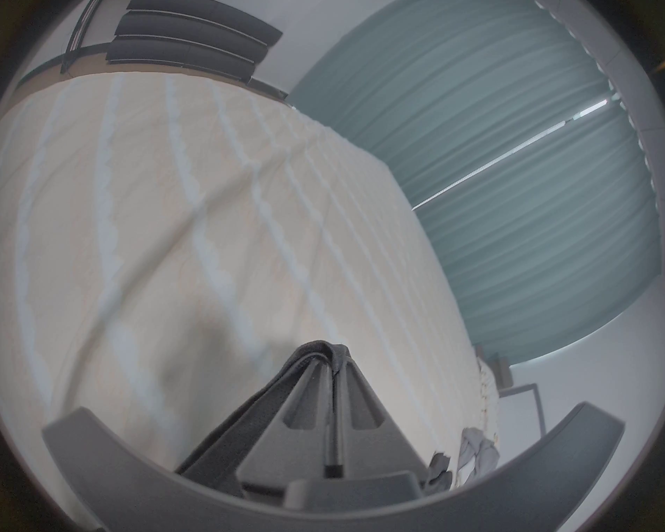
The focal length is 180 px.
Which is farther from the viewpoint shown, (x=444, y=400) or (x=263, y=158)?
(x=444, y=400)

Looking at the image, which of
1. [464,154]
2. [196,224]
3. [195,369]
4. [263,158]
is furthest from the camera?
[464,154]

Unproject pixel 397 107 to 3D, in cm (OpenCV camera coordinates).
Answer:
(47.7, -116.2, 101.4)

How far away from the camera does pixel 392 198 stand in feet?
2.176

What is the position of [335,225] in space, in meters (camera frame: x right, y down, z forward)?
(0.005, -0.060, 0.266)

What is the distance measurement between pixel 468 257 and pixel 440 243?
0.773 ft

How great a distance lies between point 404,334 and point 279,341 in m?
0.241

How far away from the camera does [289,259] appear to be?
17.7 centimetres

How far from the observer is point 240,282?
5.15 inches

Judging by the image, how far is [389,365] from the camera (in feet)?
0.757

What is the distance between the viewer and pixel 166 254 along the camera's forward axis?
9.5 cm

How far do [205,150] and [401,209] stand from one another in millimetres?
701

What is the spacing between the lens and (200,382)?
8.3 centimetres

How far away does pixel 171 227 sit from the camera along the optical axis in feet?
0.334

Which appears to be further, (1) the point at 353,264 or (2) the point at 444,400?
(2) the point at 444,400

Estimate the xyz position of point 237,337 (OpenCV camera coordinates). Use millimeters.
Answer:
(-67, 50, 113)

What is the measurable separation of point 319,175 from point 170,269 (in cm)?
26.8

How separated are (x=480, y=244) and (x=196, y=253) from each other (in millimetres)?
1482

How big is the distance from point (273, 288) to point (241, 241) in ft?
0.162

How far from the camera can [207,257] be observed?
118 millimetres

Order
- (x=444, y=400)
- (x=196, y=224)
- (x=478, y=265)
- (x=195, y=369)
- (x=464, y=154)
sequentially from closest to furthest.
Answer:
(x=195, y=369) → (x=196, y=224) → (x=444, y=400) → (x=464, y=154) → (x=478, y=265)

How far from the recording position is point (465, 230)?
108.3 centimetres

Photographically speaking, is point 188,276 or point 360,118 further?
point 360,118
